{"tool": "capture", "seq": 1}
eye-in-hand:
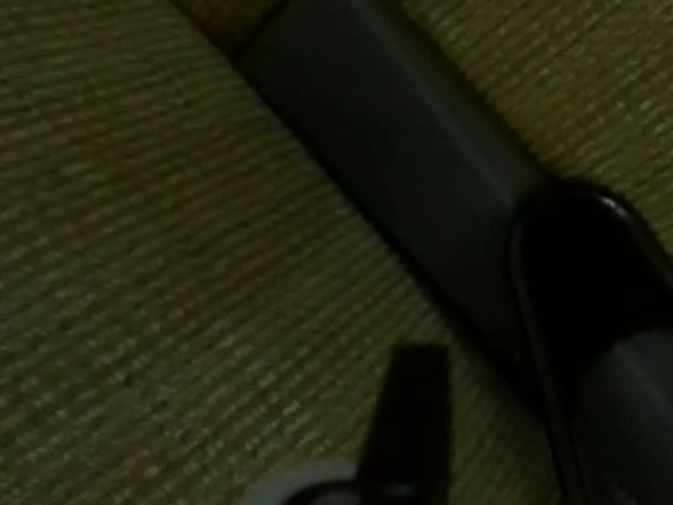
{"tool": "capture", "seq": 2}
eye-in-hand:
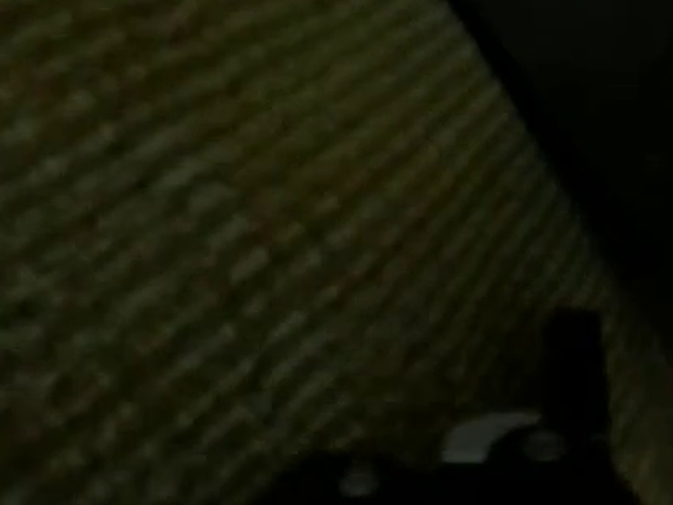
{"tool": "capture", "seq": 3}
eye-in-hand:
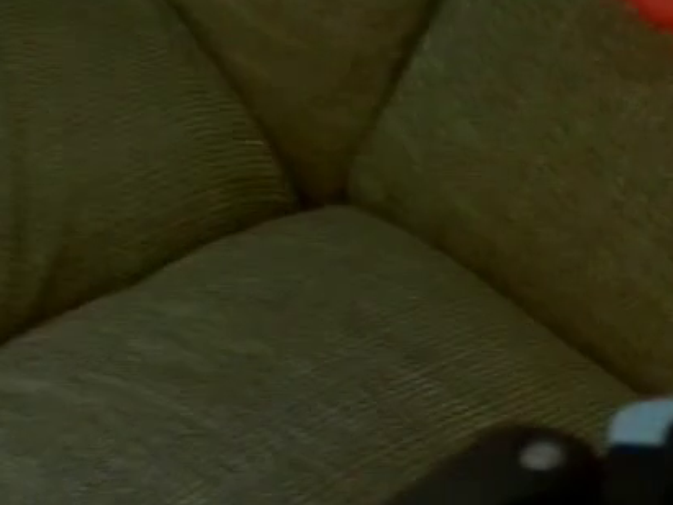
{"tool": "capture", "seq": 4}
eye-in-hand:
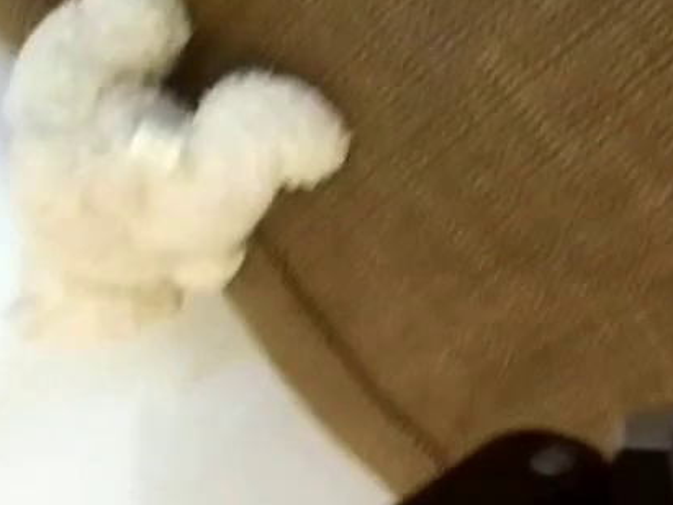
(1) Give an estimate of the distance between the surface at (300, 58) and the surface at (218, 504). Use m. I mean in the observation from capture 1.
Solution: Around 0.129m
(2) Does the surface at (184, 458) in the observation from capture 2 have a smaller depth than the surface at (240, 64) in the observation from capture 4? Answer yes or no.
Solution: Yes
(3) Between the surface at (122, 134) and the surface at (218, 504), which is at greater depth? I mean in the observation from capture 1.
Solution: The surface at (122, 134)
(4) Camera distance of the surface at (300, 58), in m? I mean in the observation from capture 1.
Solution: Around 0.320m
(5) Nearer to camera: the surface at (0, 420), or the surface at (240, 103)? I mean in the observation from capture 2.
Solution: The surface at (0, 420)
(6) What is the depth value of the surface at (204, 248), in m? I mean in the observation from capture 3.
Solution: Around 0.529m
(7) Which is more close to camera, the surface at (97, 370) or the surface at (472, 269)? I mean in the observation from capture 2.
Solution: The surface at (97, 370)
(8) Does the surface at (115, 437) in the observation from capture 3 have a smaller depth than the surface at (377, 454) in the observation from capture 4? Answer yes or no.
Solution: Yes
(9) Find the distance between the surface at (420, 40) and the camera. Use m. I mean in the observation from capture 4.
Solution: Around 0.397m
